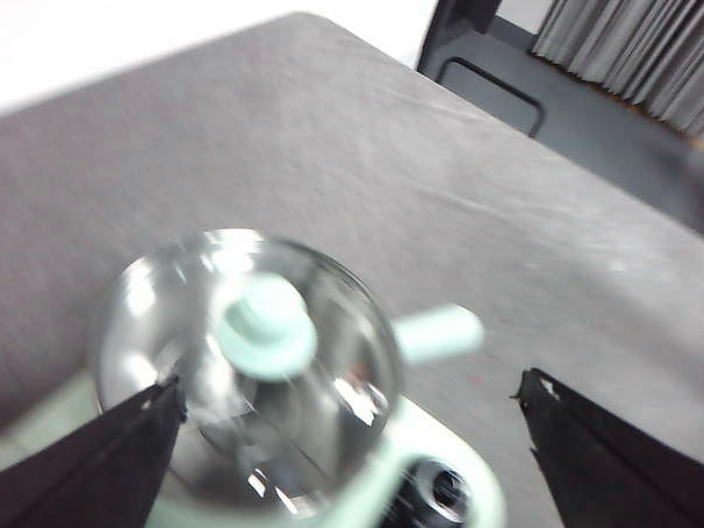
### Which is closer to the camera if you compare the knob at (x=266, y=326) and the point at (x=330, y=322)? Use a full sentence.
Depth-wise, of the knob at (x=266, y=326) and the point at (x=330, y=322), the nearer is the knob at (x=266, y=326).

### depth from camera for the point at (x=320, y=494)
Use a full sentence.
Looking through the camera, the point at (x=320, y=494) is about 23.5 centimeters away.

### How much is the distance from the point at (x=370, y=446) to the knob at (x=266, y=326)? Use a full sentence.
The vector from the point at (x=370, y=446) to the knob at (x=266, y=326) has a length of 7.9 centimeters.

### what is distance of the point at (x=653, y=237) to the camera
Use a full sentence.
The depth of the point at (x=653, y=237) is 72.3 centimeters.

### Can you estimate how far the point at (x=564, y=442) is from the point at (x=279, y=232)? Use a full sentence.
The segment joining the point at (x=279, y=232) and the point at (x=564, y=442) has a length of 46.1 centimeters.

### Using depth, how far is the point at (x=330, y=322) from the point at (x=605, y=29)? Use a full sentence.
distance from the point at (x=330, y=322) to the point at (x=605, y=29) is roughly 326.7 centimeters

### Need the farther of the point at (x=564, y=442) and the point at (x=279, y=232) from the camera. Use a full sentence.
Measured from the camera, the farther of the point at (x=564, y=442) and the point at (x=279, y=232) is the point at (x=279, y=232).

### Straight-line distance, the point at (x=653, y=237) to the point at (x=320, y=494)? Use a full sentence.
The distance from the point at (x=653, y=237) to the point at (x=320, y=494) is 66.2 centimeters.

